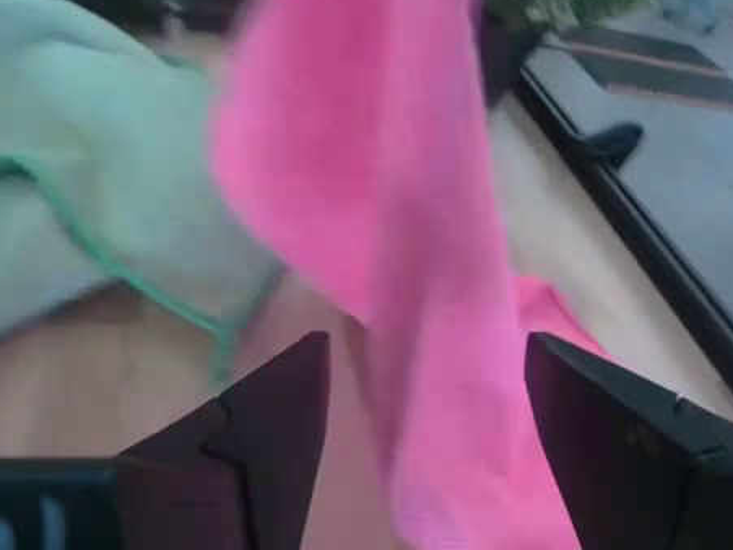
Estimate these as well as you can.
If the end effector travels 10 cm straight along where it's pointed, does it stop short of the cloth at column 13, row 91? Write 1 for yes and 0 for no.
1
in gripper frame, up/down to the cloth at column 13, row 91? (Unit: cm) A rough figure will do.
4 cm up
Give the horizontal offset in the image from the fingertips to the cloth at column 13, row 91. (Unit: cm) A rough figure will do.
20 cm left
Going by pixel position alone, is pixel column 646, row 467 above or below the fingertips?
below
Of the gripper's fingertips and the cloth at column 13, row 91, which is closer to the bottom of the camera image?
the gripper's fingertips
